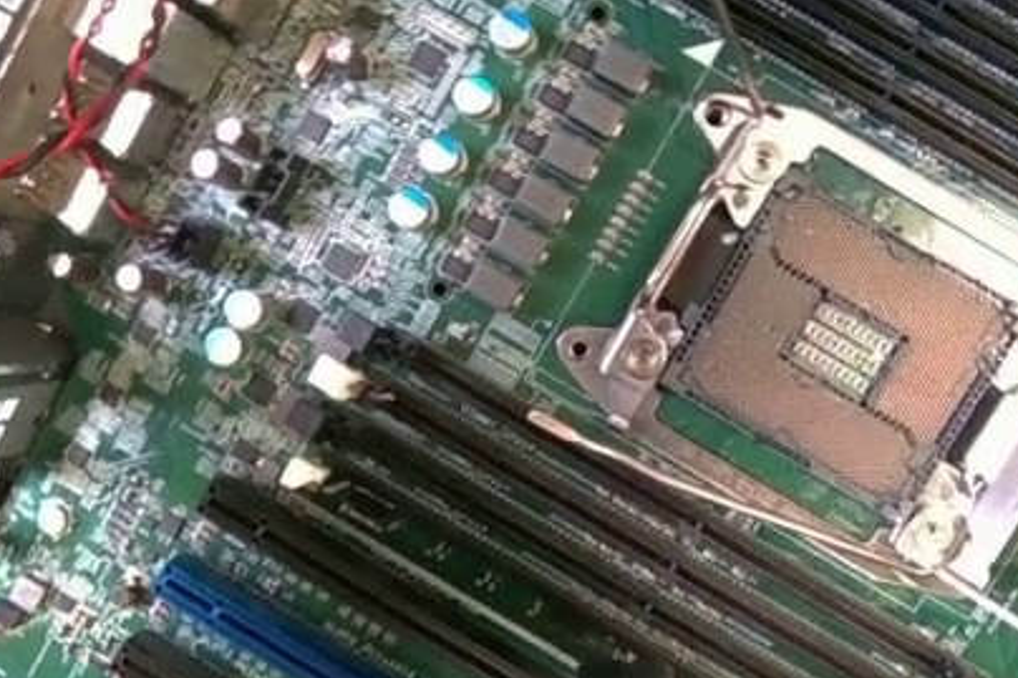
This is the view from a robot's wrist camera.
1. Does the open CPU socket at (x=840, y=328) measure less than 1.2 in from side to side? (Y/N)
N.
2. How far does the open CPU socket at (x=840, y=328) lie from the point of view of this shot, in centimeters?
Approximately 20.7 cm.
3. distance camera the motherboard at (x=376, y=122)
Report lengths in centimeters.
Approximately 21.2 cm.
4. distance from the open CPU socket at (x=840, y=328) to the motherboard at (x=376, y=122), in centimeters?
Approximately 10.8 cm.
